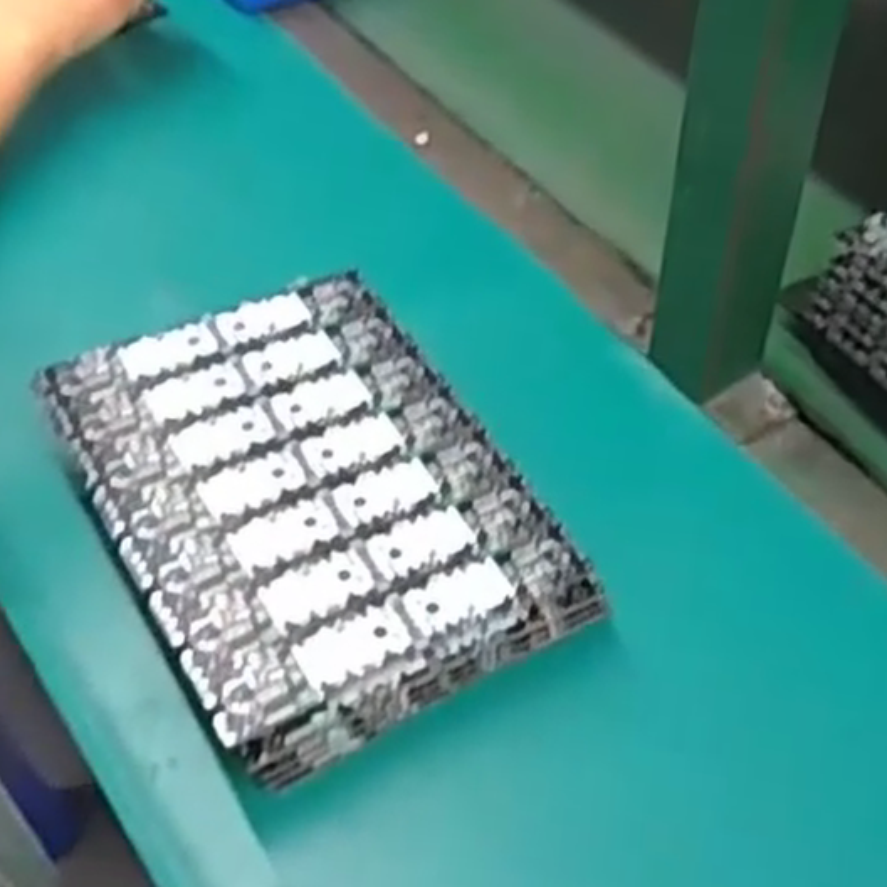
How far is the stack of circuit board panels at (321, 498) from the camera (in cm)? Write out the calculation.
Edges: (213, 312), (429, 706)
Actual size ≈ 18.7 cm
Size in the image = sqrt((429 - 213)^2 + (706 - 312)^2) = 449 px
Focal length ≈ 1260 px
Distance = focal length * actual size / size in the image = 1260 * 18.7 / 449 = 52.5 cm
